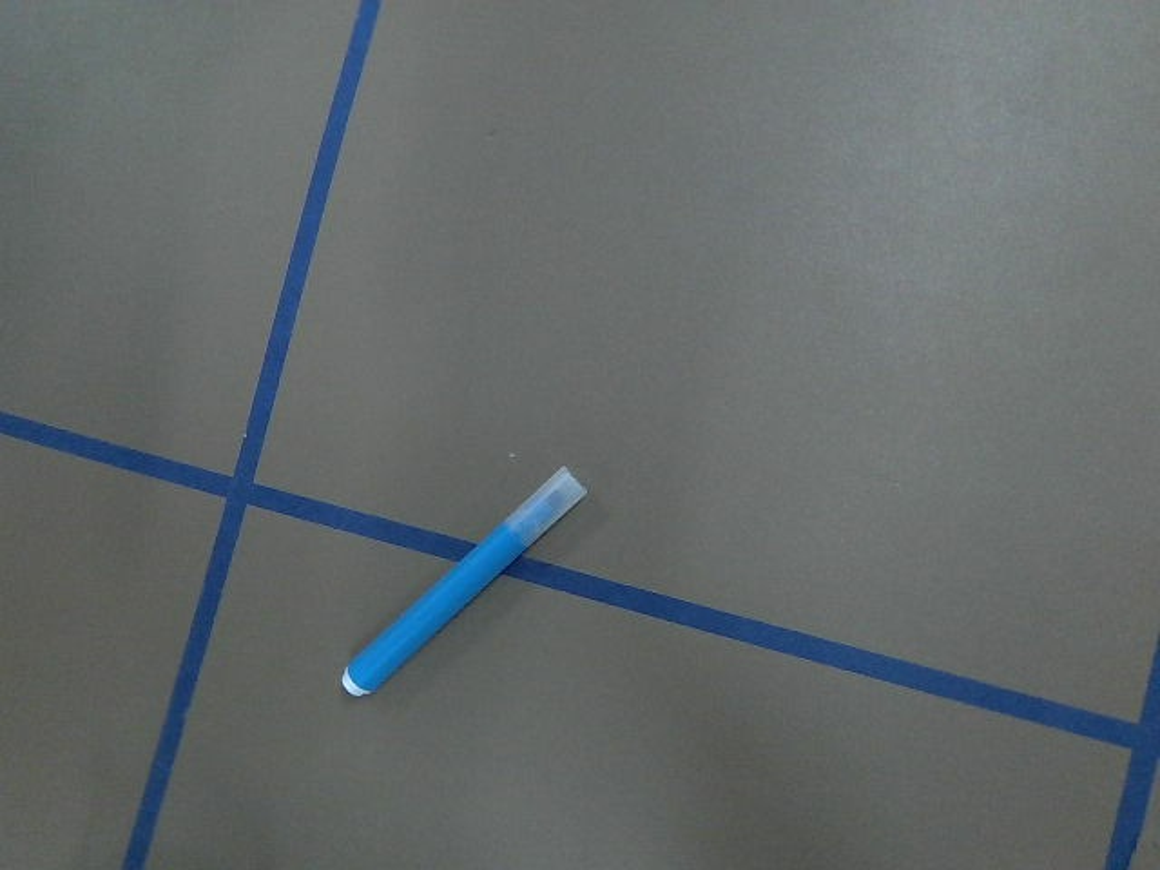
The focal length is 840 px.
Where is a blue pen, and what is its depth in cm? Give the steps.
Position in the image: (553, 499)
Edges: (347, 690), (575, 480)
Size in pixels = √((575 - 347)² + (690 - 480)²) = 310 px
Real size ≈ 13.1 cm
Distance from the camera = focal length × real size / size in pixels = 840 × 13.1 / 310 = 35.5 cm
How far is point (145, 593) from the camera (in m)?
0.38
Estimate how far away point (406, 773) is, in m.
0.36
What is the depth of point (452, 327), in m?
0.38
